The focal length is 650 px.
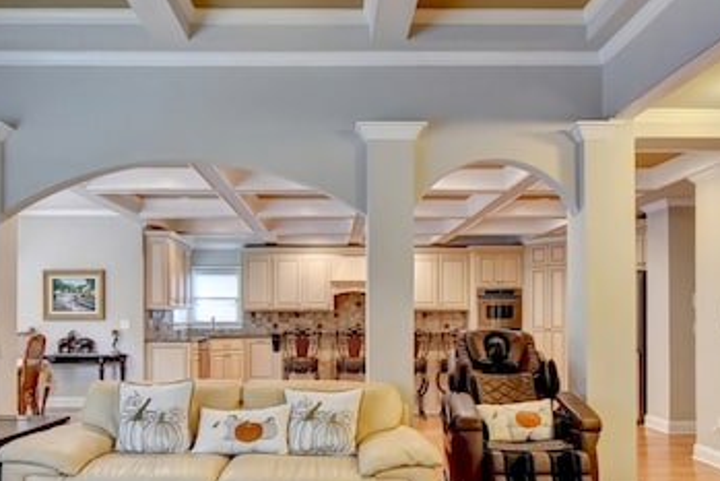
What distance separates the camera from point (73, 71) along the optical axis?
4.27 meters

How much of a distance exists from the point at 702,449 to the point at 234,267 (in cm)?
688

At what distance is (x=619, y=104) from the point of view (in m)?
4.21

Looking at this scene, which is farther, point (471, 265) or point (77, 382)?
point (471, 265)

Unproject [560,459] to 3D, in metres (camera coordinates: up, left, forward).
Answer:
(-1.21, -1.10, 3.57)

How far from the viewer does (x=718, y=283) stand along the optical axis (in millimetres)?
5453

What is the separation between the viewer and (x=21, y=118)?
4239 millimetres

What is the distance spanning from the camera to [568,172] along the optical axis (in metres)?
4.44

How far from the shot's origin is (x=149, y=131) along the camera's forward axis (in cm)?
426

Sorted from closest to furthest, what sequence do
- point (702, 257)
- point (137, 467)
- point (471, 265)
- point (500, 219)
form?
1. point (137, 467)
2. point (702, 257)
3. point (500, 219)
4. point (471, 265)

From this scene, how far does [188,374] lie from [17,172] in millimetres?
4422

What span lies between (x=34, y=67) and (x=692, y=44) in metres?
3.84

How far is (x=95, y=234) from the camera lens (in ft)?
26.8

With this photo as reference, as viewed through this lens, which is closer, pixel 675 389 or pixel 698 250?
pixel 698 250

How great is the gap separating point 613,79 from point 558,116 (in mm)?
379

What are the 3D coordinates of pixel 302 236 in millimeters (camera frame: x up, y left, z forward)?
(39, 854, 9440)

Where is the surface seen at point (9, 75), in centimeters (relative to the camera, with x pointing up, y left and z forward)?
(107, 230, 425)

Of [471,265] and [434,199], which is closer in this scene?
[434,199]

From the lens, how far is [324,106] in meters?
4.34

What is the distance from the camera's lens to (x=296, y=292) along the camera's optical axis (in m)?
9.83

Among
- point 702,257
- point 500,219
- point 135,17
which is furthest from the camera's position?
point 500,219

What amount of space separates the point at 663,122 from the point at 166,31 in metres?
3.40

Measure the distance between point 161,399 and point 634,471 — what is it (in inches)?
118
